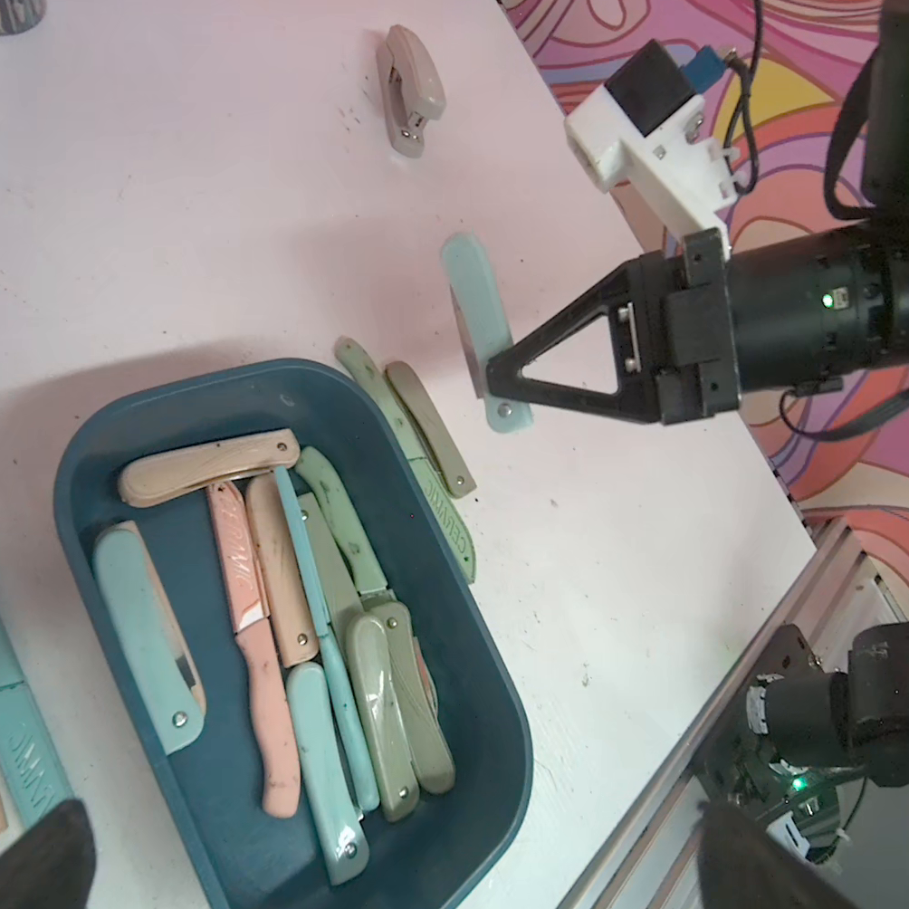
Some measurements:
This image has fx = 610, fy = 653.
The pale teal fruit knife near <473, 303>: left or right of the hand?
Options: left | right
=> right
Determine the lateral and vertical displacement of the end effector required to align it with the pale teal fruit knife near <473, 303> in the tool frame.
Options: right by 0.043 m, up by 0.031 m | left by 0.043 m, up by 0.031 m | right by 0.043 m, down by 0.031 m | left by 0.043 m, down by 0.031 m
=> right by 0.043 m, up by 0.031 m
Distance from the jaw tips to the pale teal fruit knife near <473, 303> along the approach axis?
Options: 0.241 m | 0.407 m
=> 0.241 m
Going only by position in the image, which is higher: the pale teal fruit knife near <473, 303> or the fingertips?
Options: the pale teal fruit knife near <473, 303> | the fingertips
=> the pale teal fruit knife near <473, 303>
